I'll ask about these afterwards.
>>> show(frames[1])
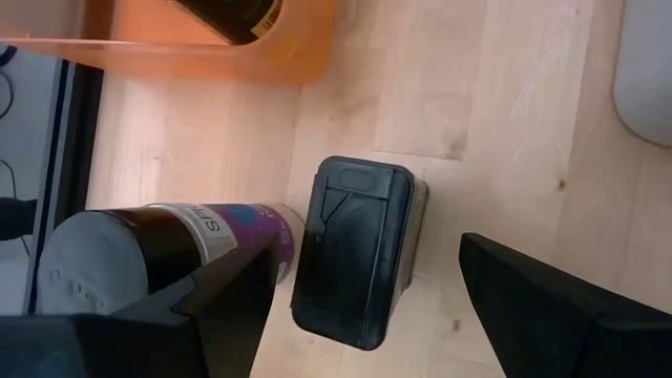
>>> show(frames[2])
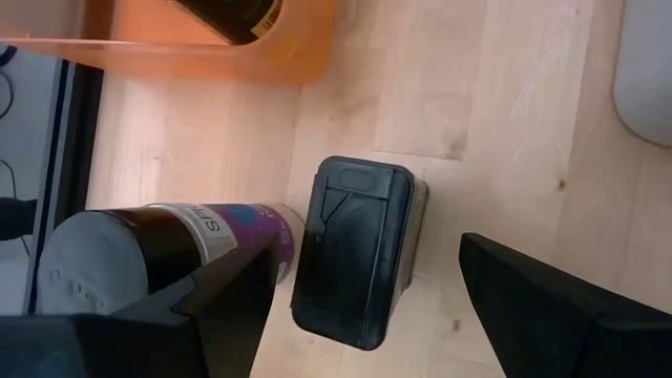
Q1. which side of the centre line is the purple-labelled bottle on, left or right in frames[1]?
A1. left

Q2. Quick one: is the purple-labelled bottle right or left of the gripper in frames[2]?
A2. left

